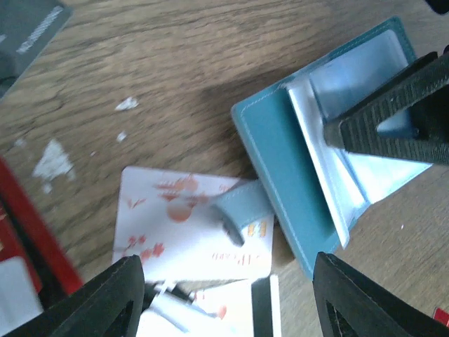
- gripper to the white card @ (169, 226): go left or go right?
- left
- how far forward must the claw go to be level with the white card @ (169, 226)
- 42 mm
